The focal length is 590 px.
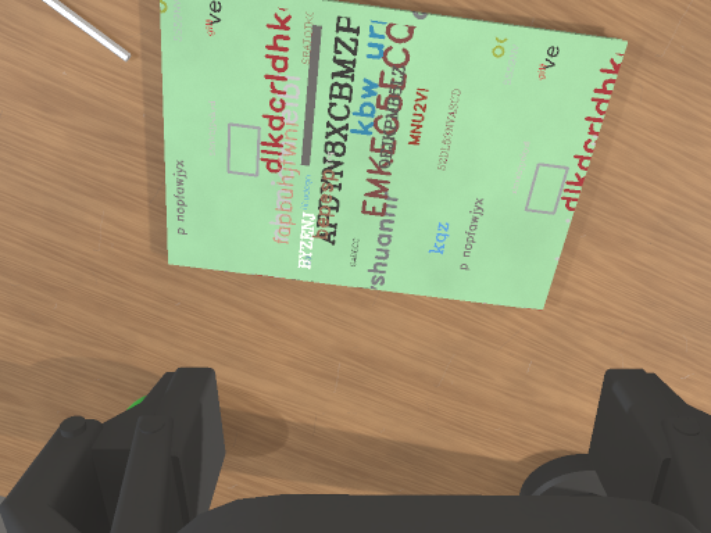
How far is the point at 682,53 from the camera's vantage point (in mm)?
322

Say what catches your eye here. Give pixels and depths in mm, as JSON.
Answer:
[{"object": "book", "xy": [377, 145], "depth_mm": 343}]

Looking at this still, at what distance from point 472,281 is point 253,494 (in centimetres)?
26.7

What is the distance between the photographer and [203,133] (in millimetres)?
343

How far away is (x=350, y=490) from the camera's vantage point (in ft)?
1.603

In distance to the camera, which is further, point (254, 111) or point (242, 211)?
point (242, 211)

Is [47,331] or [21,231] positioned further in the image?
[47,331]

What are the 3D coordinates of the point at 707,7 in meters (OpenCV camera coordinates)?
(0.184, -0.136, 0.312)

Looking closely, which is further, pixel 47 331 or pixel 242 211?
pixel 47 331

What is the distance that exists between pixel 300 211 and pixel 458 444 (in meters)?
0.228

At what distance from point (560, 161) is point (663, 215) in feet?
0.265

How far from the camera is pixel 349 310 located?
407 millimetres

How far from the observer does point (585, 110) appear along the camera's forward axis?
12.95 inches

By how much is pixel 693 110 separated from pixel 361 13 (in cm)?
19.5

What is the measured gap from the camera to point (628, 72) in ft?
1.077

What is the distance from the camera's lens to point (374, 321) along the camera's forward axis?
41.1cm

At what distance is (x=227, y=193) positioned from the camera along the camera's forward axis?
360 mm

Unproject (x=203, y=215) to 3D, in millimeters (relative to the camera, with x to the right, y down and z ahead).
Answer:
(-94, -31, 368)
